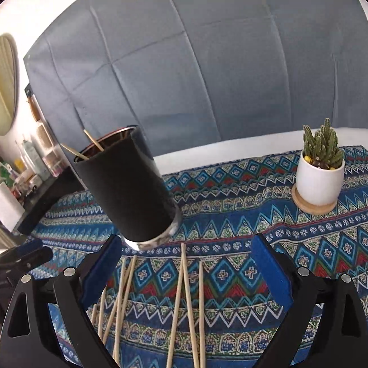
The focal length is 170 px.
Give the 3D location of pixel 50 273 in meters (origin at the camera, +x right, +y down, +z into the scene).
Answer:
(-0.290, 0.191, 0.258)

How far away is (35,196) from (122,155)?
0.613 meters

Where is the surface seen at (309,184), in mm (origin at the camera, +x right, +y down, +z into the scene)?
(170, 0, 191)

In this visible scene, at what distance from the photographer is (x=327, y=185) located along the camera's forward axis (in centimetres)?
17.0

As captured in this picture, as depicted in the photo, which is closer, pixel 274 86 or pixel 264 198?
pixel 264 198

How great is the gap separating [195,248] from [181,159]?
307 mm

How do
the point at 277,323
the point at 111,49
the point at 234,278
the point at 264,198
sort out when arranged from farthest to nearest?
1. the point at 111,49
2. the point at 264,198
3. the point at 234,278
4. the point at 277,323

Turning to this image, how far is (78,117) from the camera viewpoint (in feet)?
1.522

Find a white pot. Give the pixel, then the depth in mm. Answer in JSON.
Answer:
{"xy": [320, 176], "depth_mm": 170}

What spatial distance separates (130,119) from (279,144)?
0.415 meters

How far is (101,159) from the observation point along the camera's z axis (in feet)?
0.580

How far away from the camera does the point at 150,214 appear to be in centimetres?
23.7

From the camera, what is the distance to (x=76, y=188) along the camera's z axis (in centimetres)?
63.0

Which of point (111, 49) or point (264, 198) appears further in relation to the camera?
point (111, 49)

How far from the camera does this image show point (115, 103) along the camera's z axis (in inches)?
16.65

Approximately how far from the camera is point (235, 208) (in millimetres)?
269

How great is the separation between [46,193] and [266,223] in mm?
679

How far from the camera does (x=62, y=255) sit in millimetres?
294
